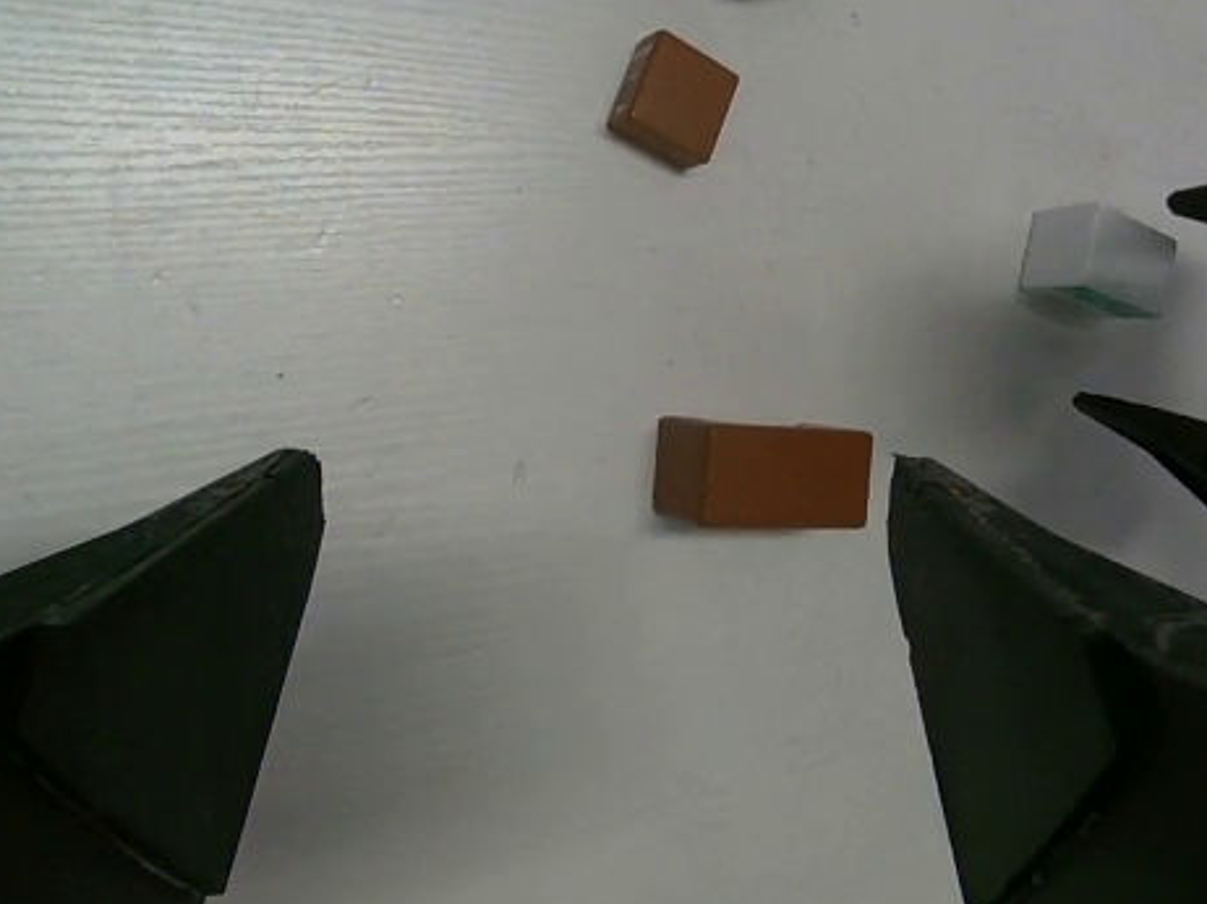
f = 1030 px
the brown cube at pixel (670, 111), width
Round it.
approximately 3 cm
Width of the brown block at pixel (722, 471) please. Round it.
approximately 3 cm
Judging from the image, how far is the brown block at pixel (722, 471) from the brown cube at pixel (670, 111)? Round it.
approximately 11 cm
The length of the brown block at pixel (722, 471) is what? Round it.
approximately 6 cm
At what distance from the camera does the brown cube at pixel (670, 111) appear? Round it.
approximately 30 cm
